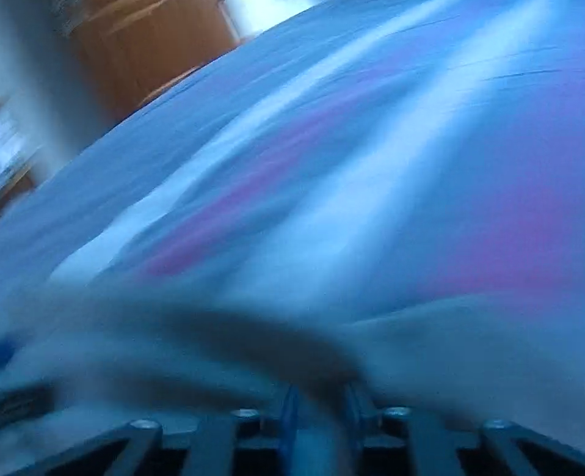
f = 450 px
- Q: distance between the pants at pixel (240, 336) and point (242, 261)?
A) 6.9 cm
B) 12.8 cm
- A) 6.9 cm
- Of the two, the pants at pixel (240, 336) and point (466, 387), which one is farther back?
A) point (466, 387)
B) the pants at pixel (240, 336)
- B) the pants at pixel (240, 336)
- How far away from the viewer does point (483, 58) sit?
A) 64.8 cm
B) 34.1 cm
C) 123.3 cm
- B) 34.1 cm
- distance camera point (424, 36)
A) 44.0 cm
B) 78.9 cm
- A) 44.0 cm
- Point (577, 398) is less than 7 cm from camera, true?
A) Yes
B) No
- B) No
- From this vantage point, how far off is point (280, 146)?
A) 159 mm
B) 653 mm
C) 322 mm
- C) 322 mm
